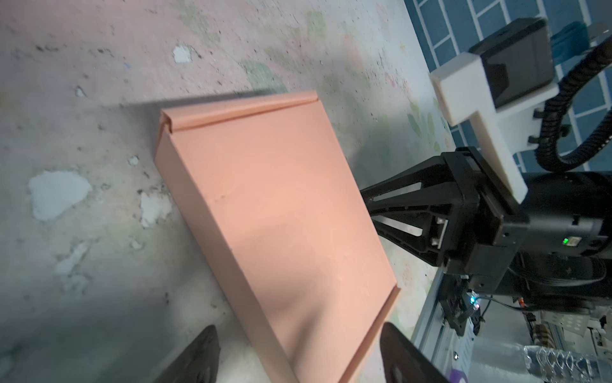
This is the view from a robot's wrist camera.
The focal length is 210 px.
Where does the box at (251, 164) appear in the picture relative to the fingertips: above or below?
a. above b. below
a
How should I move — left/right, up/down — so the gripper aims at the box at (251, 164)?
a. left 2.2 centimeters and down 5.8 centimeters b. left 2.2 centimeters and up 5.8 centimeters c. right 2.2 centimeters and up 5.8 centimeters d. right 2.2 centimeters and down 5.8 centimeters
b
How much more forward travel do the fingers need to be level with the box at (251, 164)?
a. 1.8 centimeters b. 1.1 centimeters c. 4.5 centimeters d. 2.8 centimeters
c
